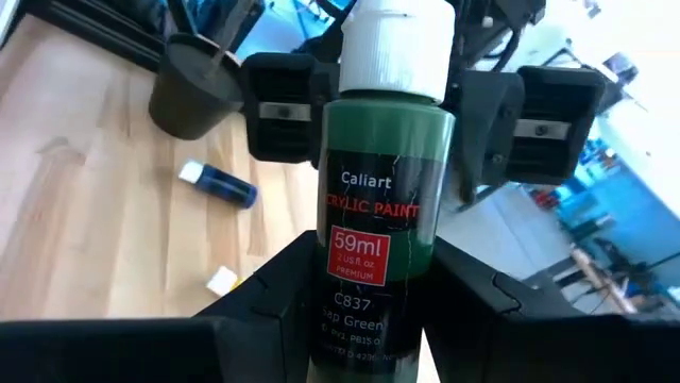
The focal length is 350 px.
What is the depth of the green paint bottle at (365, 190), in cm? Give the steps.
Physical size ≈ 2.8 cm
Endpoints: (319, 186), (439, 197)
Size in the image = √((439 − 319)² + (197 − 186)²) = 121 px
Depth = focal length × physical size / size in the image = 350 × 2.8 / 121 = 8.1 cm
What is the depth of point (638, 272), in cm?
331.7
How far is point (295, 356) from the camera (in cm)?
6.8
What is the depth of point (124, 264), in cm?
32.7
